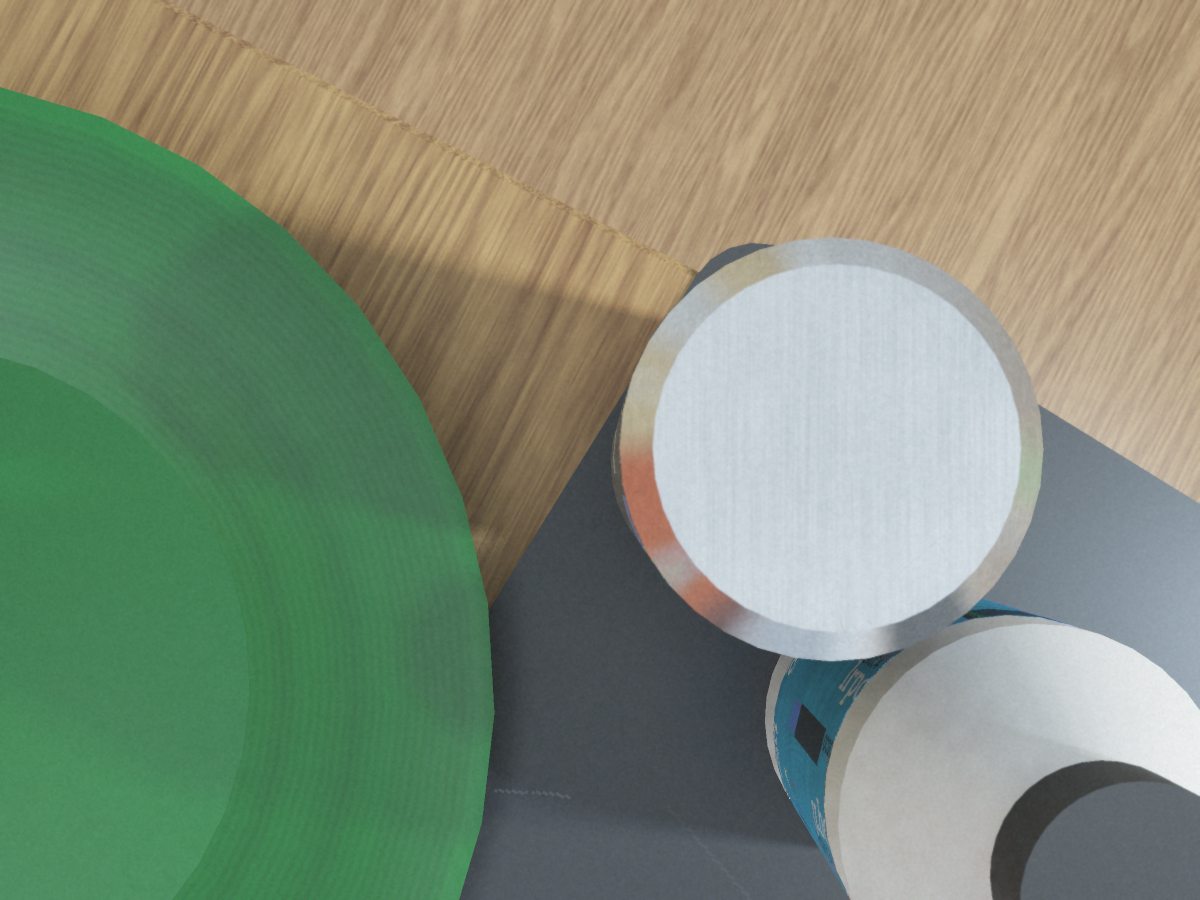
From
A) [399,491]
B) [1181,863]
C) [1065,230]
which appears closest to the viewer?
[1181,863]

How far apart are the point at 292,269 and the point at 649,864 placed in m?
0.15

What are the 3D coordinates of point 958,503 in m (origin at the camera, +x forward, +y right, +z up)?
(0.170, 0.044, -0.007)

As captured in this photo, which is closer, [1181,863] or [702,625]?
[1181,863]

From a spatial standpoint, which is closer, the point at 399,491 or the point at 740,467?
the point at 740,467

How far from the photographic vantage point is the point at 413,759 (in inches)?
11.29

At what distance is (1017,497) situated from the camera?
17.0 cm

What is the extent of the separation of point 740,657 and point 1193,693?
0.325 feet

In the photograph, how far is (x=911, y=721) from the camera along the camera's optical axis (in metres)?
0.20

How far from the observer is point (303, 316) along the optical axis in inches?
11.30

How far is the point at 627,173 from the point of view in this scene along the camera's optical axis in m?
0.92

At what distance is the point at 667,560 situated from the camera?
0.17 meters

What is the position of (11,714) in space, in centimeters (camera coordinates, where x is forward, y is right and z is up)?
(29.9, -12.7, -5.7)

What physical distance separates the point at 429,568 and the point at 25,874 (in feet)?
0.37

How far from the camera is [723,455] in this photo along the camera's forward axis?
0.17m

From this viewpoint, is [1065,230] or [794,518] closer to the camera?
[794,518]

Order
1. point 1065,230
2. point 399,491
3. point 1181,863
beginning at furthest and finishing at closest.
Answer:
point 1065,230, point 399,491, point 1181,863

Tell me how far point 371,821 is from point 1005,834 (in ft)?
0.49

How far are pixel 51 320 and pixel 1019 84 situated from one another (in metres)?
0.77

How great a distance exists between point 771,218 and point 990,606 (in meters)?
0.70

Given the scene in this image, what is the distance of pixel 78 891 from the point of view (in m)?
0.30

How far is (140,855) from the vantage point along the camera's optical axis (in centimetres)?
29.9

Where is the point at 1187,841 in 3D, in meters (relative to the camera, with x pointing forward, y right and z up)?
(0.169, 0.071, -0.048)
